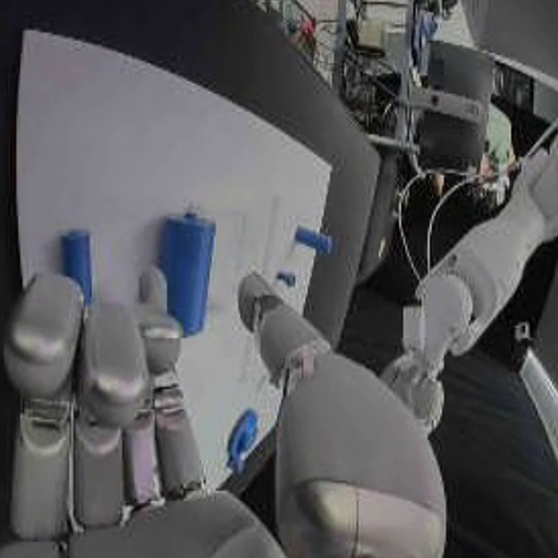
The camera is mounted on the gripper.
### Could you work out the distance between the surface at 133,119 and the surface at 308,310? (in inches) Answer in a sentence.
The distance from the surface at 133,119 to the surface at 308,310 is 13 in.

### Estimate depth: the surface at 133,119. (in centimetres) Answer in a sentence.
The z-distance from the camera to the surface at 133,119 is 13 cm.

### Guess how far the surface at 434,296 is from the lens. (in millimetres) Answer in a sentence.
From where the picture was taken, the surface at 434,296 is about 441 mm away.

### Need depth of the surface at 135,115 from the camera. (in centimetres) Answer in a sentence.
The surface at 135,115 appears at a camera distance of 13 cm.

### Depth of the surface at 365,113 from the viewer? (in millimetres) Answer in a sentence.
In camera coordinates, the surface at 365,113 has a depth of 1359 mm.

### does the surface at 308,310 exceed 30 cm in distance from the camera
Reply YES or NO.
YES.

